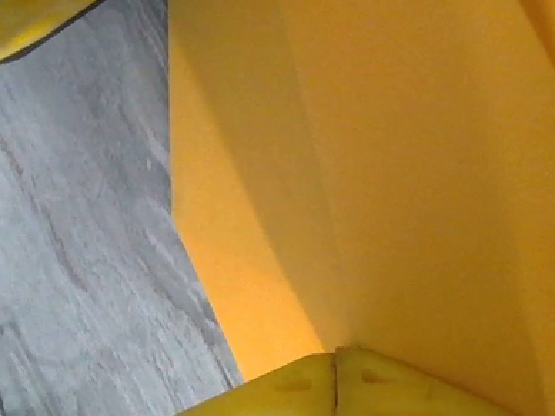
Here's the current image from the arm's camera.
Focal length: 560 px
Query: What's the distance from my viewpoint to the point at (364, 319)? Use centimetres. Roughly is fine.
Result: 9 centimeters.
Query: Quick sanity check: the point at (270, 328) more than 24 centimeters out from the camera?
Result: No.
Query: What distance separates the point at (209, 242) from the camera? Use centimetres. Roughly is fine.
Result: 12 centimeters.
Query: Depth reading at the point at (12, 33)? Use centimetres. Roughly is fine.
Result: 8 centimeters.
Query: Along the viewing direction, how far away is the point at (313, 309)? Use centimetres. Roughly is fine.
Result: 10 centimeters.
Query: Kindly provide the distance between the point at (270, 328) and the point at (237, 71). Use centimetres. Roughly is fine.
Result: 5 centimeters.
